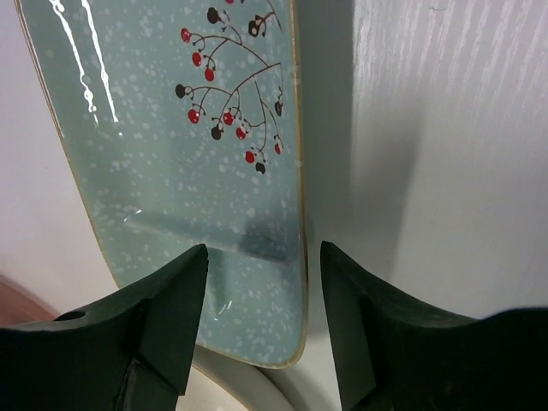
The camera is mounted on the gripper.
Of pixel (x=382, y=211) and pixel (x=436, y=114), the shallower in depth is pixel (x=436, y=114).
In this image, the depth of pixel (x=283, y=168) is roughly 14.8 cm.
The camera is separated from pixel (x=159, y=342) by 8.9 cm.
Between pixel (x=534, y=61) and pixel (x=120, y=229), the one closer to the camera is pixel (x=534, y=61).
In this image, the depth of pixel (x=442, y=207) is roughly 13.1 cm.
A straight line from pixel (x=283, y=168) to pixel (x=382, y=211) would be 4.6 cm long.
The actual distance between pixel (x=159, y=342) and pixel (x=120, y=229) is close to 13.8 cm.
